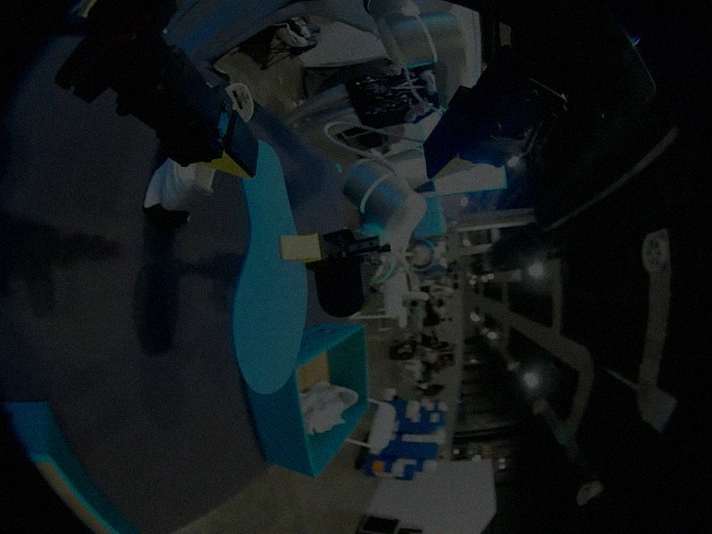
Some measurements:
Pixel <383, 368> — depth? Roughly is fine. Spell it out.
fourteen feet
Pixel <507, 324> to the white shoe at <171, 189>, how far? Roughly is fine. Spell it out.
twenty-five feet
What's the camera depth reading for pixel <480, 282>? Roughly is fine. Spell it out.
nineteen feet
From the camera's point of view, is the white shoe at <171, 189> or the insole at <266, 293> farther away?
the white shoe
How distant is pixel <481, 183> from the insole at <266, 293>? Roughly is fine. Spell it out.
six feet
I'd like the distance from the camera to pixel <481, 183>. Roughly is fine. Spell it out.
five feet
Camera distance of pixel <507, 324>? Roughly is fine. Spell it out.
eighteen feet
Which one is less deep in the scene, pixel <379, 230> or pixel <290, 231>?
pixel <290, 231>
